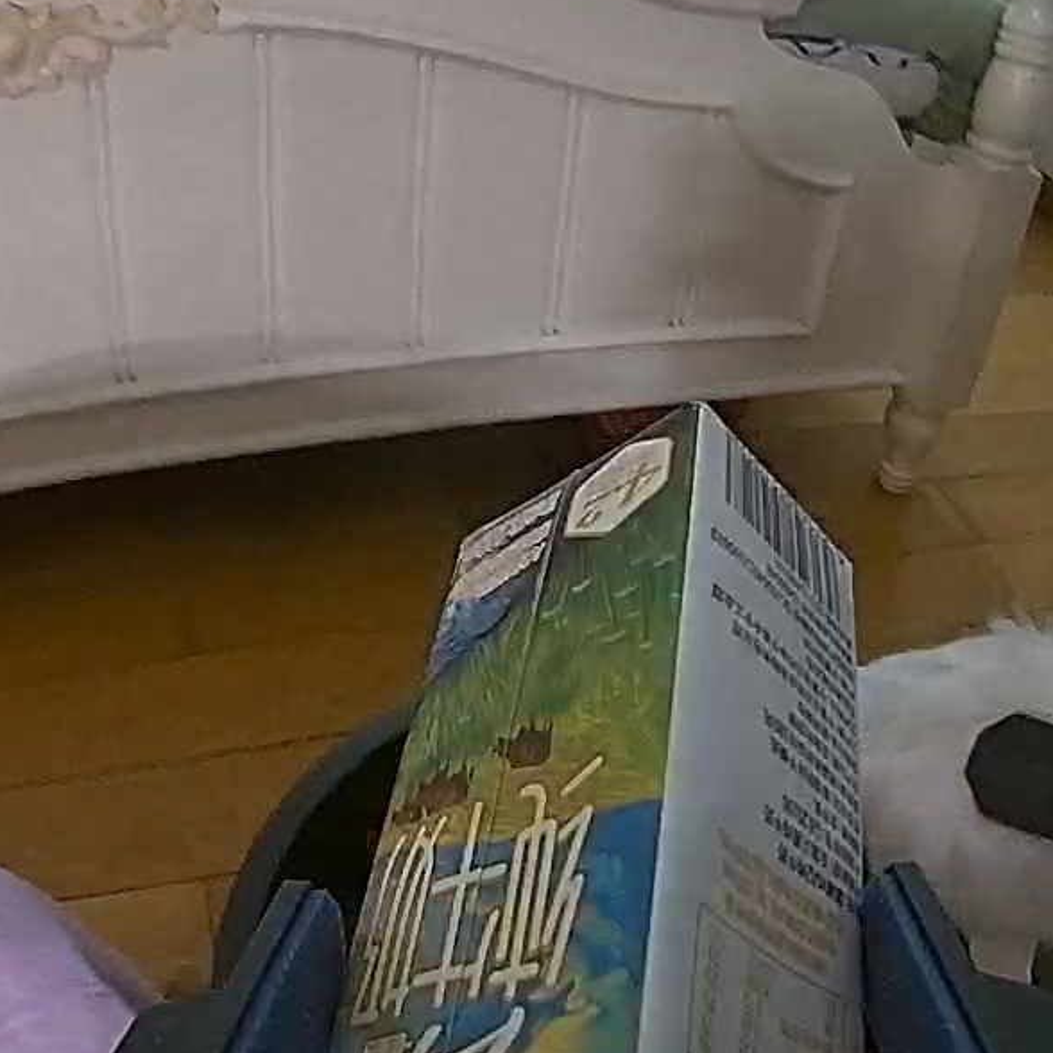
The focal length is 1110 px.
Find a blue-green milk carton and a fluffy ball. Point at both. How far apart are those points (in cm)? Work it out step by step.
Blue-green milk carton: at (609, 933), depth ≈ 9.2 cm
Fluffy ball: at (1050, 679), depth ≈ 19.1 cm
Difference in the image plane ≈ 8.4 cm
Depth difference = 19.1 - 9.2 = 9.9 cm
Total distance = √(difference in the image plane² + depth difference²) = √(8.4² + 9.9²) = 13.0 cm
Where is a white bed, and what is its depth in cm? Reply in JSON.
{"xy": [126, 181], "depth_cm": 76.6}
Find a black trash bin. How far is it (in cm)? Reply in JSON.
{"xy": [296, 844], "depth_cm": 33.8}
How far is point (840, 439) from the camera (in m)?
1.375
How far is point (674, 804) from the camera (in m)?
0.099
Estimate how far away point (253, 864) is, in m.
0.329
